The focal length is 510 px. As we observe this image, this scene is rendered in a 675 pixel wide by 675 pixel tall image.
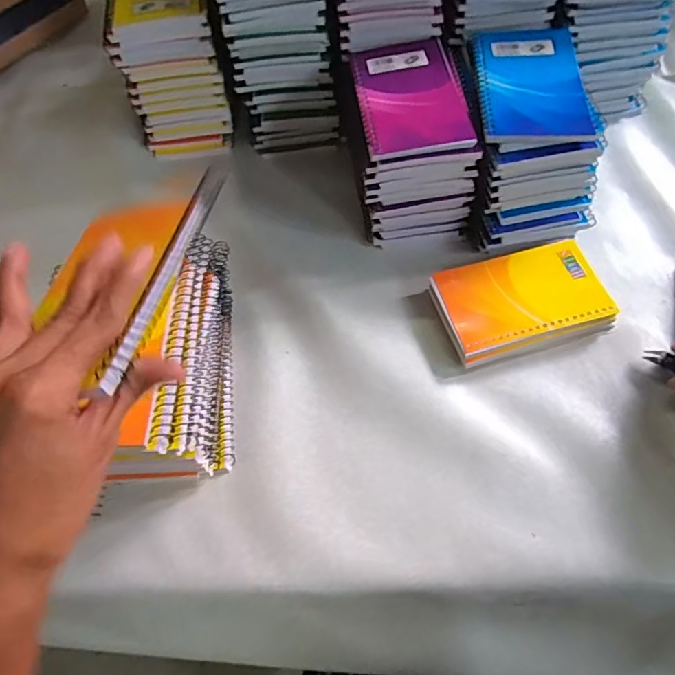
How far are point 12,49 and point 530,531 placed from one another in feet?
2.618

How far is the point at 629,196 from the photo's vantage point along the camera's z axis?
0.497 m

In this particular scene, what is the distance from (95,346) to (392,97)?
321 millimetres

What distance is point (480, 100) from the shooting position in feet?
1.351

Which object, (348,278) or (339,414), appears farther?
(348,278)

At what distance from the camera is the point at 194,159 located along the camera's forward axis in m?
0.548

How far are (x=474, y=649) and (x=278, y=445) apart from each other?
0.206 m

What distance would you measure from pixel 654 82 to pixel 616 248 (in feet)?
0.804

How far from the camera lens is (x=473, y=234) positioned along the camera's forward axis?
1.575 feet

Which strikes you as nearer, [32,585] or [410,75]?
[32,585]

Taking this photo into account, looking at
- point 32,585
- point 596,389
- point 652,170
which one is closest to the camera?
point 32,585

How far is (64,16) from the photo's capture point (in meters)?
0.685

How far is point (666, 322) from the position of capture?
0.425m

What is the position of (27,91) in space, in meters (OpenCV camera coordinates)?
(-0.386, -0.306, 0.633)

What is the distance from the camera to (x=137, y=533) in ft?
1.210

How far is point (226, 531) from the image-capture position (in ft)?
1.194

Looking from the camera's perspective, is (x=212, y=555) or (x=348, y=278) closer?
(x=212, y=555)

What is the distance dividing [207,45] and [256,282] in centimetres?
22.1

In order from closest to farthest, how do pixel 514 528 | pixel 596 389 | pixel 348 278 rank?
pixel 514 528 → pixel 596 389 → pixel 348 278

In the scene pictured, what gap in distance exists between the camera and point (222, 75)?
1.627 ft

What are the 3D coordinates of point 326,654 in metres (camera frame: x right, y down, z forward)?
(-0.008, 0.237, 0.380)

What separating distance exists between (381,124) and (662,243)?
0.933ft

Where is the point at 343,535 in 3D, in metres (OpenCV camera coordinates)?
(0.004, 0.140, 0.359)
